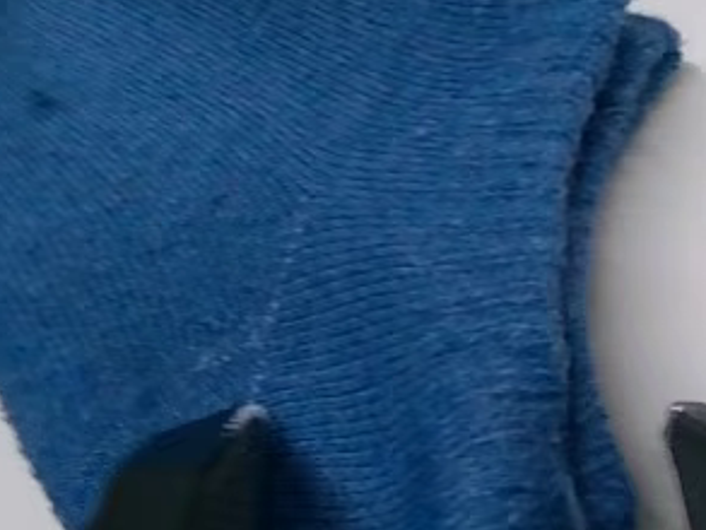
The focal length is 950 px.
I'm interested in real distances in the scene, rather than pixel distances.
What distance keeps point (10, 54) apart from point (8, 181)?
1.00 inches

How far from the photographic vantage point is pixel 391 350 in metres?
0.100

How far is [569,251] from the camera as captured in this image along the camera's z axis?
10.5 cm

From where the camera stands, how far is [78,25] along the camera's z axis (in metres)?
0.147

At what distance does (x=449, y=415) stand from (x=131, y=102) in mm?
68

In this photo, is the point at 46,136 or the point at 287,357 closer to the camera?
the point at 287,357

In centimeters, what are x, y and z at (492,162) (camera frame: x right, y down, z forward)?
(1.6, -1.2, 10.9)

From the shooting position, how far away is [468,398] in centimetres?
9.5

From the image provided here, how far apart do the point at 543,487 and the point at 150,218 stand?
0.060m

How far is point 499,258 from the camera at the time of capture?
0.336ft

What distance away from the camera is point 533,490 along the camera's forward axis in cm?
8.9

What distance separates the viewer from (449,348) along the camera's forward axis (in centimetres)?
9.8

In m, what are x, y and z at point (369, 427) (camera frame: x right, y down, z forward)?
(0.002, 0.017, 0.097)

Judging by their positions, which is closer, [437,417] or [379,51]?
[437,417]

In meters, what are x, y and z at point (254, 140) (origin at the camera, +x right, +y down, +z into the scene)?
(-0.013, -0.016, 0.122)

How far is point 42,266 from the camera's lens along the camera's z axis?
0.123m

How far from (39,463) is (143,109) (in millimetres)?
50

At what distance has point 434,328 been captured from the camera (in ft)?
0.326

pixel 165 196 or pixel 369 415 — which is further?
pixel 165 196

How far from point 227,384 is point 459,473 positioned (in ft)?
0.095

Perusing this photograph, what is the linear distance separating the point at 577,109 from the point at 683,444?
41 mm
